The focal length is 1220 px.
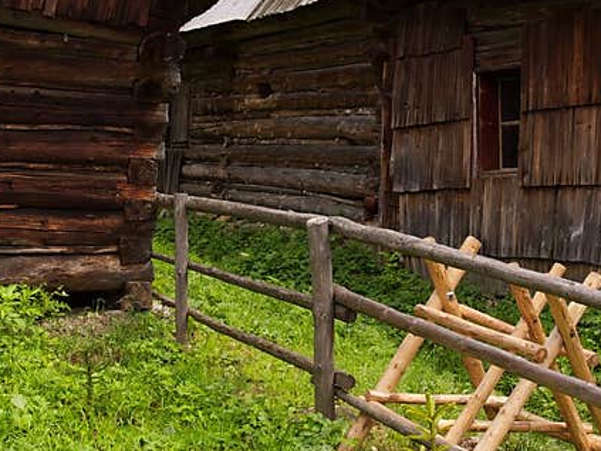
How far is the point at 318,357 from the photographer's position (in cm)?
593

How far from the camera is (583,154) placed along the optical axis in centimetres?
1006

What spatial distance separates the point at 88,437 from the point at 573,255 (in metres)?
5.57

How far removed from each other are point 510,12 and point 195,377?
554 cm

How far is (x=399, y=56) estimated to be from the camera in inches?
489

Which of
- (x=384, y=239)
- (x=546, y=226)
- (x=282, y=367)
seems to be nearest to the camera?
(x=384, y=239)

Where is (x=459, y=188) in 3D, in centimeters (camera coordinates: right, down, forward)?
(150, -35, 1146)

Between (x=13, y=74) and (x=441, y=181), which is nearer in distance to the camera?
(x=13, y=74)

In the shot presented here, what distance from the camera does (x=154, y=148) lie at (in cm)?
857

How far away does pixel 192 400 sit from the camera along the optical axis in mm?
6261

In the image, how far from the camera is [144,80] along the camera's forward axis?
334 inches

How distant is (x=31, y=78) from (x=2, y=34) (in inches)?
13.9

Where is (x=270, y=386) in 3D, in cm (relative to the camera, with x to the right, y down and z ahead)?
(-16, 88, 677)

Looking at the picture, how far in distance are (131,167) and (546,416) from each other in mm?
3289

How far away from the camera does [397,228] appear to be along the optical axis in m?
12.5

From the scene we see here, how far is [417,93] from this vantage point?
12102 mm

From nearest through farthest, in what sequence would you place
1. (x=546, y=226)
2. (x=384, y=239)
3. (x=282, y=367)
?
(x=384, y=239) < (x=282, y=367) < (x=546, y=226)

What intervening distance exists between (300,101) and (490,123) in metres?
3.76

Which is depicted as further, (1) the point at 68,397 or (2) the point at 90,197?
(2) the point at 90,197

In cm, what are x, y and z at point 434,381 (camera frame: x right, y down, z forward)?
(91, 106, 837)

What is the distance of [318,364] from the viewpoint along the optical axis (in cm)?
592

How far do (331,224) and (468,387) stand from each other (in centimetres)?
302

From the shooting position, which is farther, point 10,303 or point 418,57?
point 418,57
